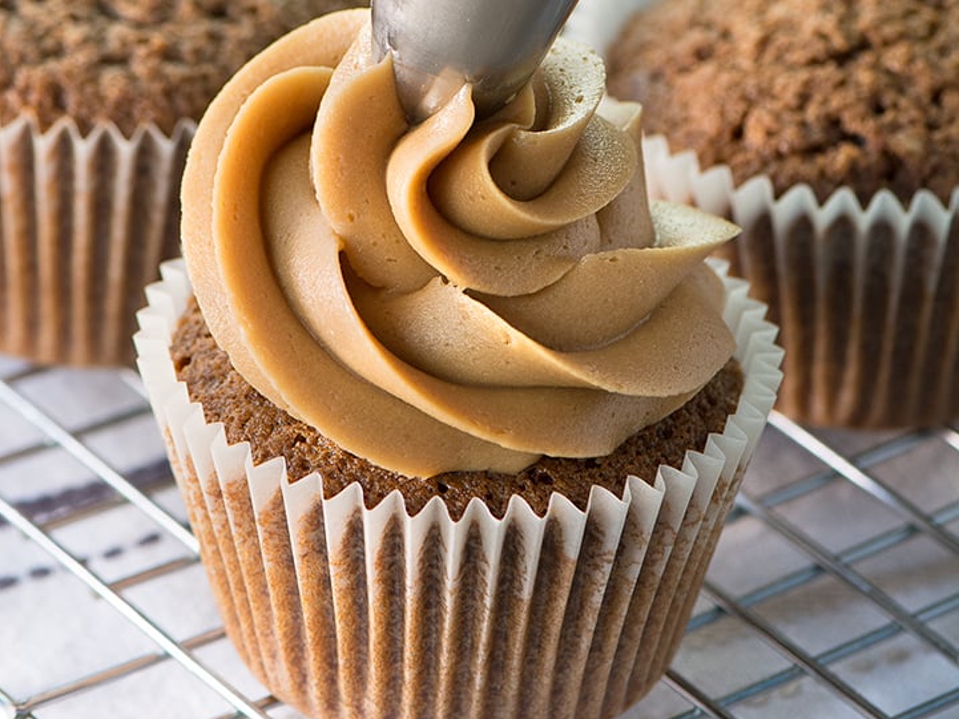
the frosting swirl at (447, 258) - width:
58mm.
